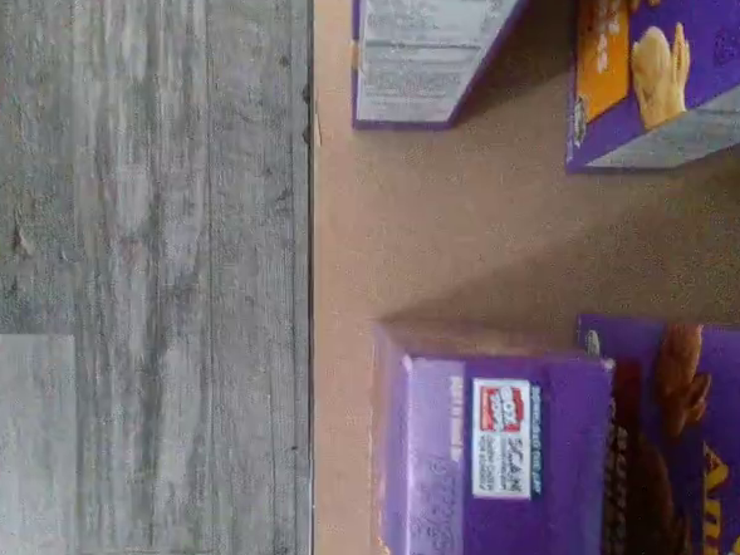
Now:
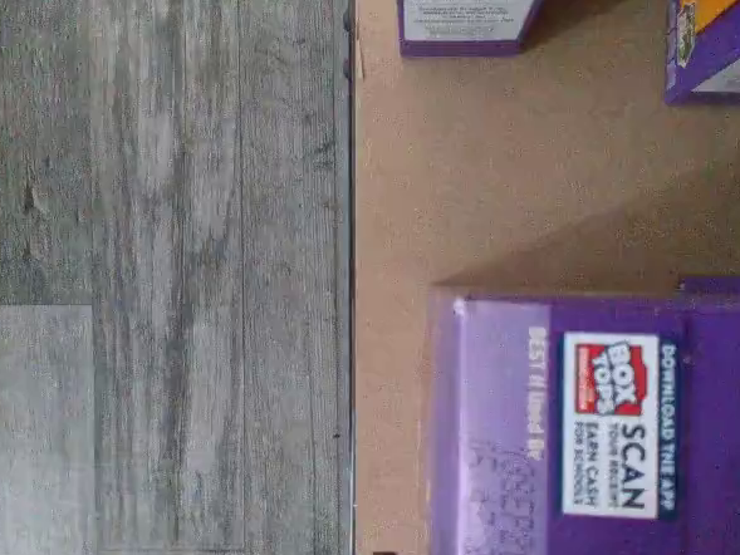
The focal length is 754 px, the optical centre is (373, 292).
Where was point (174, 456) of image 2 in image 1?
[148, 468]
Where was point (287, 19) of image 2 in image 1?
[251, 84]
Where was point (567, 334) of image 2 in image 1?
[475, 380]
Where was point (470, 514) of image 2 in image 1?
[414, 498]
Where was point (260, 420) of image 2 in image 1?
[226, 435]
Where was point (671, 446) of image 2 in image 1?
[538, 451]
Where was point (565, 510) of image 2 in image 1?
[474, 493]
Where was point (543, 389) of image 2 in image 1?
[460, 416]
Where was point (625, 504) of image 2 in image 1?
[510, 488]
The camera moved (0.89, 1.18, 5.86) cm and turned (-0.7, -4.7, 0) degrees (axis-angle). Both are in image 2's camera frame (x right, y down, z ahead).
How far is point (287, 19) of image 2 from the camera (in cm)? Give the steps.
Same point in image 1: (251, 84)
Lens distortion: small
Without the rotation = (251, 84) rotated by (0.7, 4.7, 0) degrees = (313, 76)
Parallax in y = 76 − 19 = 57 px
Pixels from centre = 76 − 292 = -216 px
Depth = (focal length × move down − pixels from centre × move ahead) ÷ parallax = (754 × 1.18 − (-216) × 5.86) ÷ 57 = (889.72 − (-1265.76)) ÷ 57 = 2155.48 ÷ 57 = 37.8 cm
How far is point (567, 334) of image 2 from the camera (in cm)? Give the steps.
Same point in image 1: (475, 380)
Lens distortion: small
Without the rotation = (475, 380) rotated by (0.7, 4.7, 0) degrees = (539, 372)
Parallax in y = 372 − 334 = 38 px
Pixels from centre = 372 − 292 = 80 px
Depth = (focal length × move down − pixels from centre × move ahead) ÷ parallax = (754 × 1.18 − 80 × 5.86) ÷ 38 = (889.72 − 468.8) ÷ 38 = 420.92 ÷ 38 = 11.1 cm
